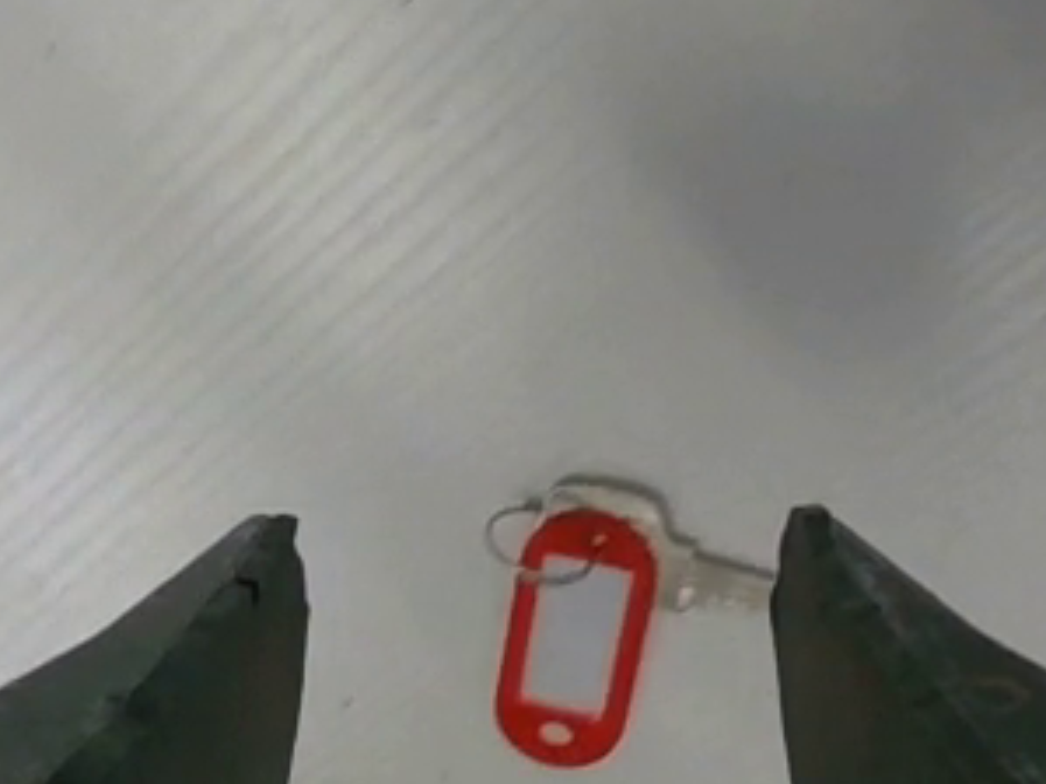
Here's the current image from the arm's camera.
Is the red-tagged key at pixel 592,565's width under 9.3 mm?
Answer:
no
